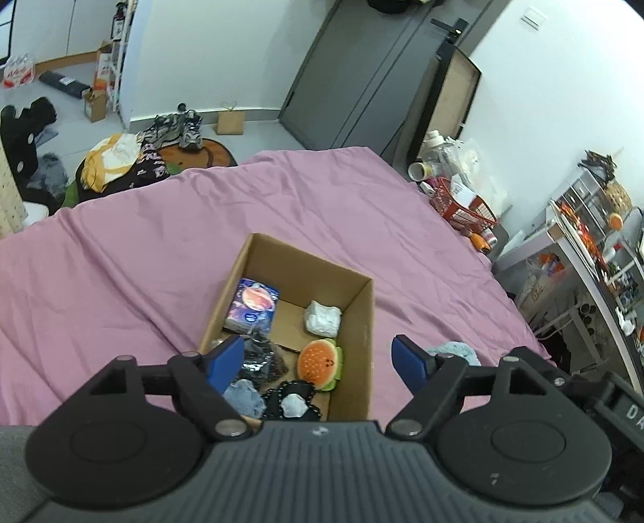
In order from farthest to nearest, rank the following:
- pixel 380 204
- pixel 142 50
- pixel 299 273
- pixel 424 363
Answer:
pixel 142 50 → pixel 380 204 → pixel 299 273 → pixel 424 363

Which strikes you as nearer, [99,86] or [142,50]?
[142,50]

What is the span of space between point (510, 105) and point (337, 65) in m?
0.823

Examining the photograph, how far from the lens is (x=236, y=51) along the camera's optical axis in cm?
102.8

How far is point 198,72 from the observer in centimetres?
100.7

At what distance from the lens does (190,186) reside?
40.7cm

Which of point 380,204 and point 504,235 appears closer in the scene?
point 380,204

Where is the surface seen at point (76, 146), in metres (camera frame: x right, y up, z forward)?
(-0.979, 0.495, 0.838)

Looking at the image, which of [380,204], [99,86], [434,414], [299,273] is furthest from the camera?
[99,86]

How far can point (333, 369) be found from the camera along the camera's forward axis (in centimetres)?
29.2

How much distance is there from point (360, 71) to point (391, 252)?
1.068 m

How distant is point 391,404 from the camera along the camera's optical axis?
0.334 m

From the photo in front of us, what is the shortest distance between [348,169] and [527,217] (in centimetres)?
75.1

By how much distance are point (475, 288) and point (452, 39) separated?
963 millimetres

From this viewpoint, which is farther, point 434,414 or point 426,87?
point 426,87

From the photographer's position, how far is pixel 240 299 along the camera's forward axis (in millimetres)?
319

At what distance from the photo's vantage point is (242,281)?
1.112 ft

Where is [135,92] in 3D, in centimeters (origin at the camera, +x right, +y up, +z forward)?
(-73.9, 71.2, 88.4)

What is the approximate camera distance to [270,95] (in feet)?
4.529

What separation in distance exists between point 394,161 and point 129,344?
78.8 centimetres

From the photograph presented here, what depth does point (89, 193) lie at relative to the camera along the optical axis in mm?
680

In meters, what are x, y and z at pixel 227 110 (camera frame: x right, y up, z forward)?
(-0.442, 0.769, 1.263)

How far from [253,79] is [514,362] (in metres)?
1.539
